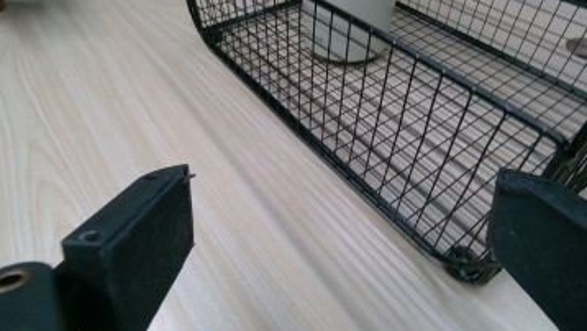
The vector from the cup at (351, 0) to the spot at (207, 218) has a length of 19.0 cm.
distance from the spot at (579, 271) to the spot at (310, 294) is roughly 13.4 cm
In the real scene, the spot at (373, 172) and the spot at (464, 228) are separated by 6.4 cm, point to point.
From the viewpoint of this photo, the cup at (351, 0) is 26.5 cm away.
